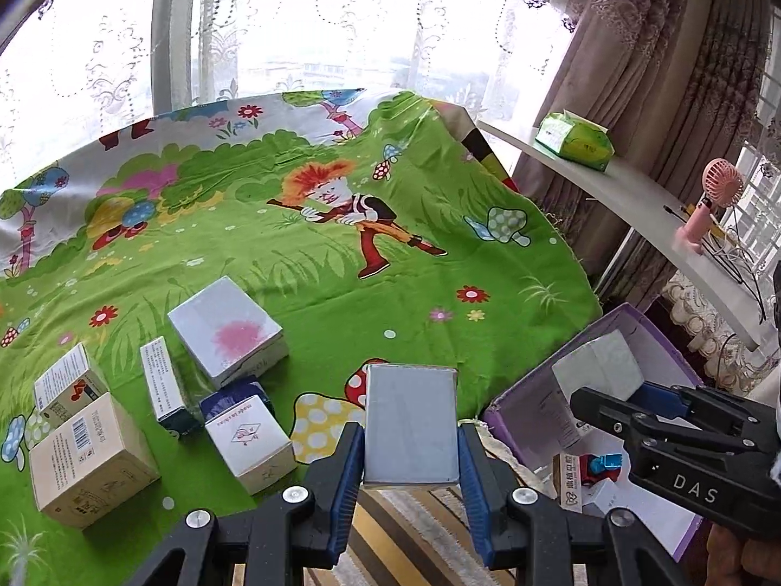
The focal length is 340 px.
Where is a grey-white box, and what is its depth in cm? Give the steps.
Pixel: (410, 424)
Edges: (365, 425), (457, 425)
Size in pixels = 457 - 365 = 92 px
True size ≈ 3.1 cm
Distance = focal length × true size / size in pixels = 340 × 3.1 / 92 = 11.5 cm
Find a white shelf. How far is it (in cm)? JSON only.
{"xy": [630, 197], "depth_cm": 47.9}
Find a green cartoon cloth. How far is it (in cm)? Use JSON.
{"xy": [333, 272], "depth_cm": 33.3}
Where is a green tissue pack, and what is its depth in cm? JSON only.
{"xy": [576, 137], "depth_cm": 47.2}
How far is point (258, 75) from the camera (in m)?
0.42
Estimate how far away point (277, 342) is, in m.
0.24
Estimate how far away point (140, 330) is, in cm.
24.7
